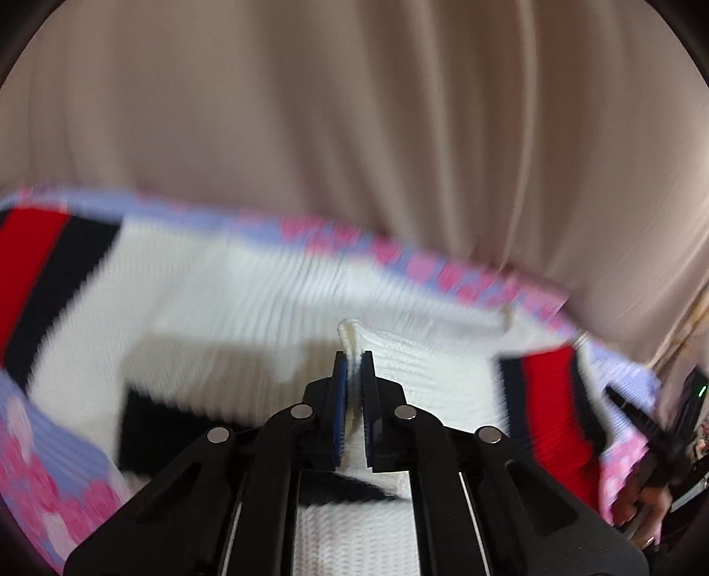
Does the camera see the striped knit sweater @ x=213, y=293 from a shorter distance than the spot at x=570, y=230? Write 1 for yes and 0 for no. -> 1
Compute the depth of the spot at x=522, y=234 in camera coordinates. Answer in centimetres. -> Around 31.3 centimetres
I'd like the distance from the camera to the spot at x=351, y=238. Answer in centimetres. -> Around 33.0 centimetres
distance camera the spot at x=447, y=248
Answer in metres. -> Around 0.370 metres
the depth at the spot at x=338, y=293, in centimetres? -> Around 25.2 centimetres
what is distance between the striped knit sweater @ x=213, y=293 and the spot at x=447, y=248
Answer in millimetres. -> Around 305 millimetres
